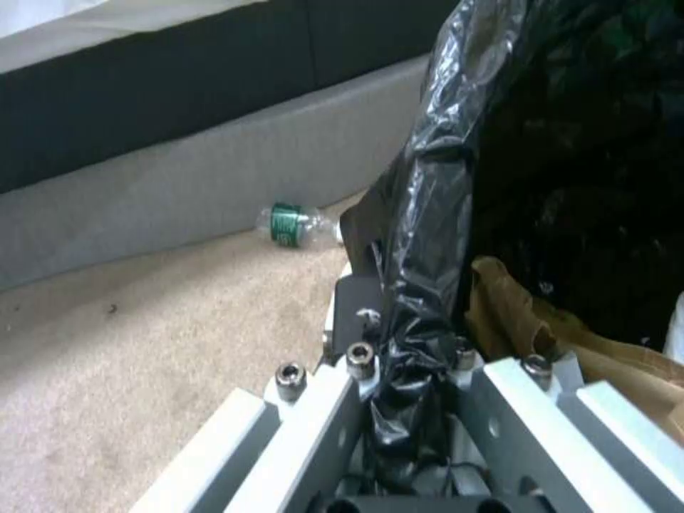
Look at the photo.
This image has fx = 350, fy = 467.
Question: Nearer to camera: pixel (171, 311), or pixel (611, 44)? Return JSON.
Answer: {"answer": "pixel (611, 44)"}

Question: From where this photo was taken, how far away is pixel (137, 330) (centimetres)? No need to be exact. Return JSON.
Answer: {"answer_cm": 56}

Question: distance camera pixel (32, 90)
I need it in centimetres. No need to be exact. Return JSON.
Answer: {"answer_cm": 49}

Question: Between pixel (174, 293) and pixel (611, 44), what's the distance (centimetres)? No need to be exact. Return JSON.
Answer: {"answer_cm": 61}

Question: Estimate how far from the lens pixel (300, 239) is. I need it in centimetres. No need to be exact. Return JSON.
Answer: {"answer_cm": 64}

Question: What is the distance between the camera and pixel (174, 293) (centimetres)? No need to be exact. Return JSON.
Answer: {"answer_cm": 59}

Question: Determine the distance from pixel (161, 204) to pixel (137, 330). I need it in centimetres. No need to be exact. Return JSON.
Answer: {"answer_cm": 19}

